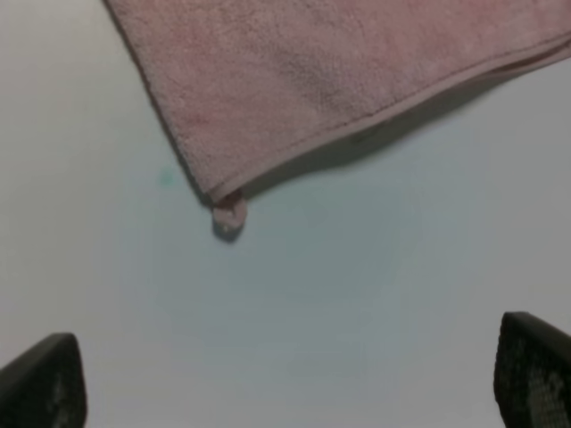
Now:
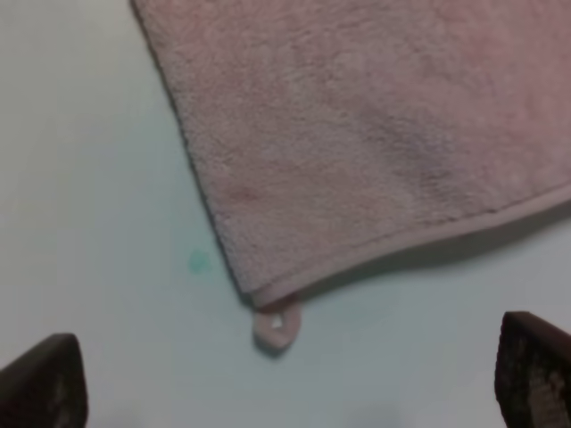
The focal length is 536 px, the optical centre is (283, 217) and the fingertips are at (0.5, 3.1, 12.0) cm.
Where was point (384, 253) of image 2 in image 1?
[301, 153]
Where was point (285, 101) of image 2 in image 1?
[219, 49]
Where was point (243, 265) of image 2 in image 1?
[202, 170]
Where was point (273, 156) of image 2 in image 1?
[215, 91]
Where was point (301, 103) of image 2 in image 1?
[231, 50]
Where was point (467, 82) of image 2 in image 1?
[345, 26]
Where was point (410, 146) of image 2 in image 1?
[311, 75]
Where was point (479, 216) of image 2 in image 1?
[361, 119]
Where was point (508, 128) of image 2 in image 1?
[374, 56]
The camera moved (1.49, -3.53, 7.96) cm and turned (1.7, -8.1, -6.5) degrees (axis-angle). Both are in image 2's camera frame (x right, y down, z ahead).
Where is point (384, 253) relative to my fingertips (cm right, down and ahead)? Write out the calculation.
Match in image 1: (301, 153)
Lens distortion: small
With the camera's turn undone = (301, 153) rotated by (-1.7, 8.1, 6.5) degrees = (384, 175)
Parallax in y = 175 - 253 = -78 px
Pixels from centre = 175 - 217 = -42 px
Depth = (focal length * move down - pixels from centre * move ahead) / parallax = (536 * (-3.53) - (-42) * 7.96) / (-78) = (-1892.08 - (-334.32)) / (-78) = -1557.76 / (-78) = 20.0 cm
Right of the camera = (x - centre x) * depth / focal length = (384 - 283) * 20.0 / 536 = 3.8 cm
Down from the camera = (y - centre y) * depth / focal length = (253 - 217) * 20.0 / 536 = 1.3 cm
From the fingertips = (right, down, depth) - fingertips = (3.8, 1.3, 20.0) - (0.5, 3.1, 12.0) = (3.3, -1.8, 8.0) cm
Would the fingertips close on that exact spot? no
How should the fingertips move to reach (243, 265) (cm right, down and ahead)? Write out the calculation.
Match in image 1: (202, 170)
Lens distortion: small
With the camera's turn undone = (202, 170) rotated by (-1.7, 8.1, 6.5) degrees = (283, 182)
Parallax in y = 182 - 265 = -83 px
Pixels from centre = 182 - 217 = -35 px
Depth = (focal length * move down - pixels from centre * move ahead) / parallax = (536 * (-3.53) - (-35) * 7.96) / (-83) = (-1892.08 - (-278.6)) / (-83) = -1613.48 / (-83) = 19.4 cm
Right of the camera = (x - centre x) * depth / focal length = (243 - 283) * 19.4 / 536 = -1.4 cm
Down from the camera = (y - centre y) * depth / focal length = (265 - 217) * 19.4 / 536 = 1.7 cm
From the fingertips = (right, down, depth) - fingertips = (-1.4, 1.7, 19.4) - (0.5, 3.1, 12.0) = (-1.9, -1.4, 7.4) cm
Would the fingertips close on that exact spot? no
